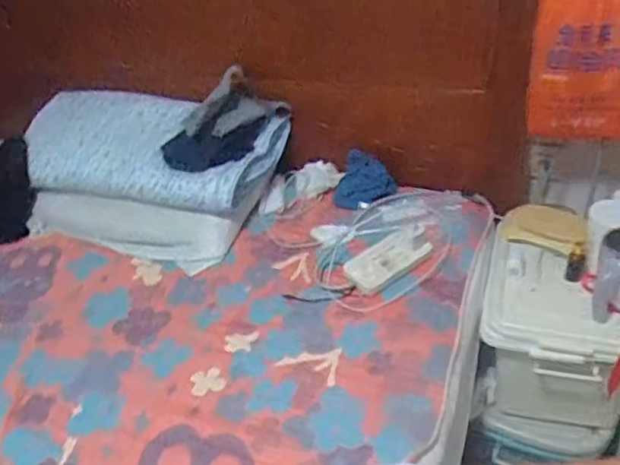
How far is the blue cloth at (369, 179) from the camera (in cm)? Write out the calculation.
Endpoints: (334, 189), (397, 189)
Actual size ≈ 14.9 cm
Size in the image = 397 − 334 = 63 px
Focal length ≈ 610 px
Depth = focal length × actual size / size in the image = 610 × 14.9 / 63 = 144.3 cm
